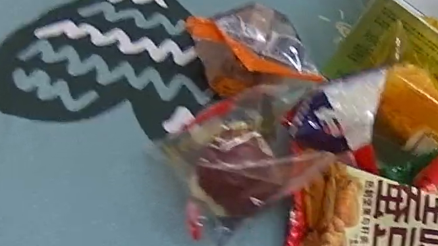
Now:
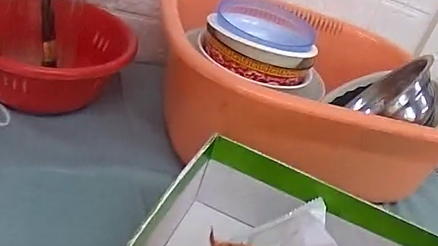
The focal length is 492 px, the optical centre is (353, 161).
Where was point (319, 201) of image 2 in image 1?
out of view
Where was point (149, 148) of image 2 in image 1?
out of view
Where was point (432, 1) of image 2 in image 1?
out of view
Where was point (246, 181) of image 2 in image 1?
out of view
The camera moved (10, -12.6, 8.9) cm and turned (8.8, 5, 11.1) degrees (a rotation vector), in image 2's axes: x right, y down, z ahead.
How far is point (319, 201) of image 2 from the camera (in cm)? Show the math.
In image 1: out of view, so can't triangulate
Depth by eye ≈ 37.6 cm
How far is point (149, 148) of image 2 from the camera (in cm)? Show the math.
In image 1: out of view, so can't triangulate
Depth by eye ≈ 41.8 cm
